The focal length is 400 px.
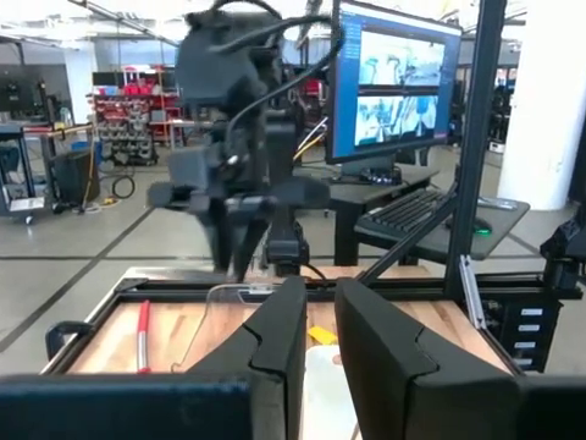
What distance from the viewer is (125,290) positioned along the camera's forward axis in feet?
2.35

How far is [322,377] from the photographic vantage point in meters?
0.53

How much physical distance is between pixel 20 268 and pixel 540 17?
13.139 ft

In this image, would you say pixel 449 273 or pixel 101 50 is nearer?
pixel 449 273

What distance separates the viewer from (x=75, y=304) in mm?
2058

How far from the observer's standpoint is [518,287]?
770 millimetres

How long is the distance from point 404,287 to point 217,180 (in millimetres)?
504

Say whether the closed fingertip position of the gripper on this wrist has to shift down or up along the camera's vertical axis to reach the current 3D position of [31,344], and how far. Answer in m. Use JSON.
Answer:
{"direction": "down", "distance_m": 0.551}

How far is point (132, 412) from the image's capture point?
0.116 feet

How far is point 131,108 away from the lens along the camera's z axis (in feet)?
13.63

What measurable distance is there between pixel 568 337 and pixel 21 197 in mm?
3920

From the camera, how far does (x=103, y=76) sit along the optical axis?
410.5 centimetres

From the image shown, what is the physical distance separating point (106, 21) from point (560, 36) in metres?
4.01

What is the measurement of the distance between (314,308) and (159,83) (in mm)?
4186

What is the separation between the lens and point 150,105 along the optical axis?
13.816 feet

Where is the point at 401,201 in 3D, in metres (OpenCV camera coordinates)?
(0.281, -0.049, 1.038)

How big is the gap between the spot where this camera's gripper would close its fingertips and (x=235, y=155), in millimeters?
252

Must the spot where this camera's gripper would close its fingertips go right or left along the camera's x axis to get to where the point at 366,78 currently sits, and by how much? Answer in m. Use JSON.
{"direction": "right", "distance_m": 0.131}

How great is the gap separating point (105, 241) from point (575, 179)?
392.8 centimetres

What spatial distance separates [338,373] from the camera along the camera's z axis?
1.753ft

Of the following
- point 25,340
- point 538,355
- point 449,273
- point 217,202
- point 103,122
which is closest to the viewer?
point 217,202

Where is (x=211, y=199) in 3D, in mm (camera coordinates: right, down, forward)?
(-72, -18, 350)

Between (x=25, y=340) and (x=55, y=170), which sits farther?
(x=55, y=170)

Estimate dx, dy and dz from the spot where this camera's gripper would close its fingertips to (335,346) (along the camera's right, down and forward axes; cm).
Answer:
(5.3, 16.6, 47.1)

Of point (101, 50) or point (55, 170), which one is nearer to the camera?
point (55, 170)

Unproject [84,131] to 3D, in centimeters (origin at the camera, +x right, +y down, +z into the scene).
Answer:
(-195.4, -83.0, 365.6)

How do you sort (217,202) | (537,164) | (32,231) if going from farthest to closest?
(537,164), (32,231), (217,202)
